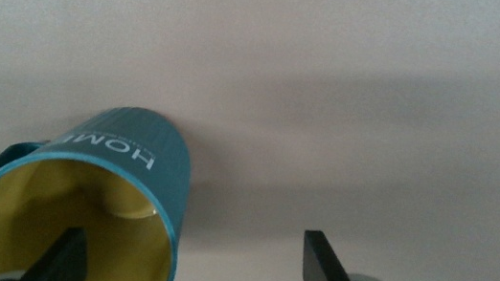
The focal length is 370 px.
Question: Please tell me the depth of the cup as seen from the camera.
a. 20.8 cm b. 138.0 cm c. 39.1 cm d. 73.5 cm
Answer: a

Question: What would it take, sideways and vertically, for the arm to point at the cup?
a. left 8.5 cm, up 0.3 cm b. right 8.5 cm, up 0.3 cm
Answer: a

